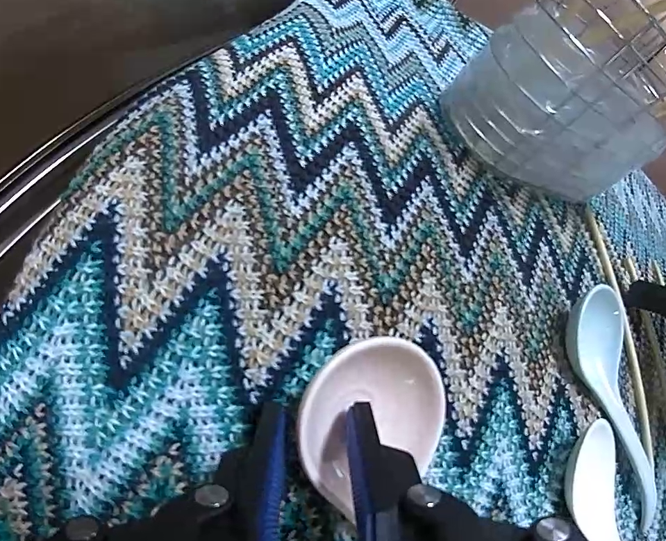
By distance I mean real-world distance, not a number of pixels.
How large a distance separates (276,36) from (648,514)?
0.334 meters

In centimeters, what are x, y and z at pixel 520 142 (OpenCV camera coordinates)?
(10.0, -7.0, 20.6)

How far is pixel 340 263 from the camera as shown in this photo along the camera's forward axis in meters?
0.154

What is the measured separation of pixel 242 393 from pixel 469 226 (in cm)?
13.4

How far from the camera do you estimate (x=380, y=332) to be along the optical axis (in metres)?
0.148

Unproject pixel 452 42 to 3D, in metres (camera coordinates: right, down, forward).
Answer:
(0.099, -0.189, 0.306)

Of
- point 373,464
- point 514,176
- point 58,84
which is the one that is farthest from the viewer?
point 514,176

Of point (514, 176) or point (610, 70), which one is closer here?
point (610, 70)

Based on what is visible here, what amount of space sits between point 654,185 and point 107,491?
57.6 cm

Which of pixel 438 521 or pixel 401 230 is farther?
pixel 401 230

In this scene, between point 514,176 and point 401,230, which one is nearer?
point 401,230

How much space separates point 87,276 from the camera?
111 millimetres

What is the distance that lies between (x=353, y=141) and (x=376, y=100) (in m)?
0.042

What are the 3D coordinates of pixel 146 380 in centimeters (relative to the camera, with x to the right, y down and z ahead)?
(-5.2, 3.0, 10.8)

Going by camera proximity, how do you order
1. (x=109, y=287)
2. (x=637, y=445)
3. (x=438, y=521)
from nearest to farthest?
(x=438, y=521) → (x=109, y=287) → (x=637, y=445)

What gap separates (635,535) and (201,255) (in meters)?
0.259

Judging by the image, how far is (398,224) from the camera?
17.6 centimetres

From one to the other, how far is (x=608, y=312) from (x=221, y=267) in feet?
0.612

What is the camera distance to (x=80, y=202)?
0.383ft

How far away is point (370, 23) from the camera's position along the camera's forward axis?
0.869 ft

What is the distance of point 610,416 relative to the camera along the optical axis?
0.583 feet

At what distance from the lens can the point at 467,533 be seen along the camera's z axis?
6.4 cm

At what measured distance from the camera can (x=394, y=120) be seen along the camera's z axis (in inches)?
8.35
